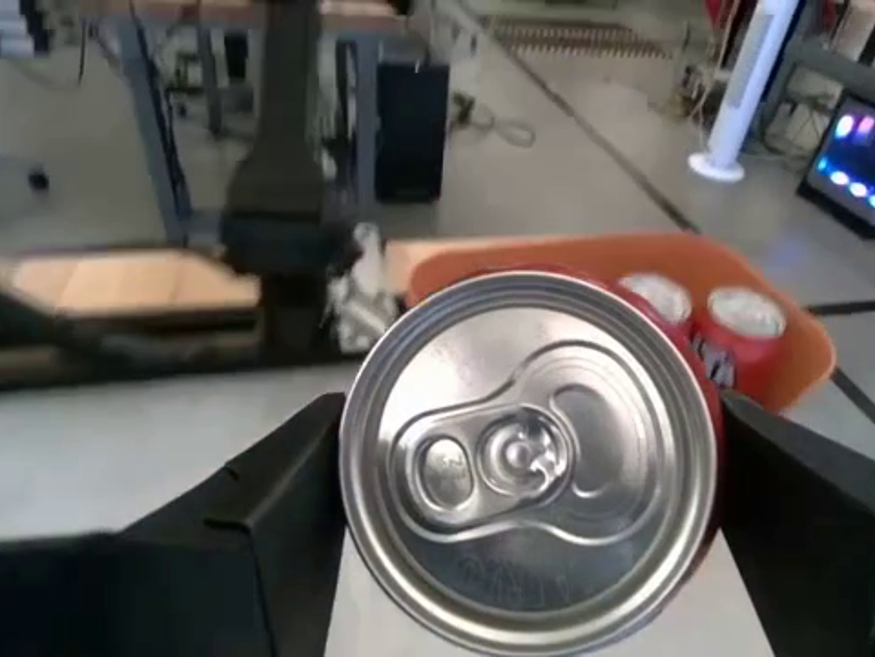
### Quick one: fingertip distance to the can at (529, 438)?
0.021m

